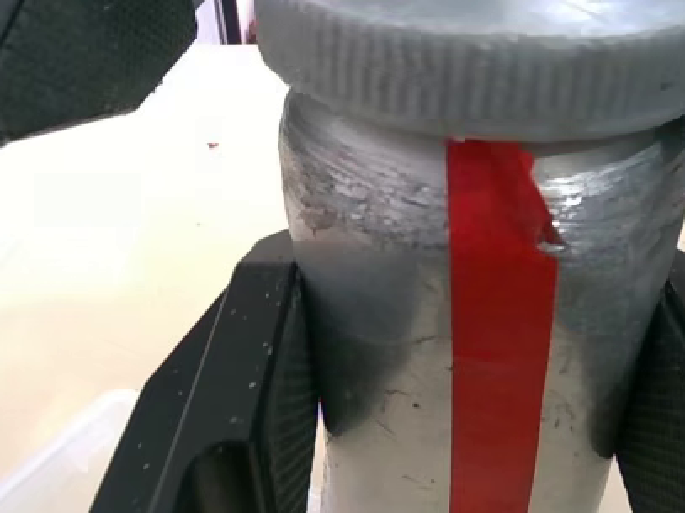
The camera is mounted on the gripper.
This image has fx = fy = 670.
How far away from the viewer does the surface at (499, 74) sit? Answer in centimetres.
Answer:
5.2 centimetres.
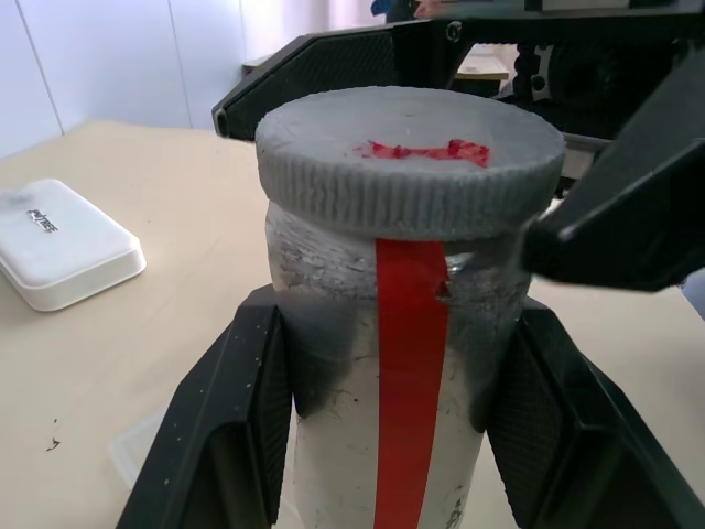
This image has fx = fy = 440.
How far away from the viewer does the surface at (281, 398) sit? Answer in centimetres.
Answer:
7.4 centimetres.
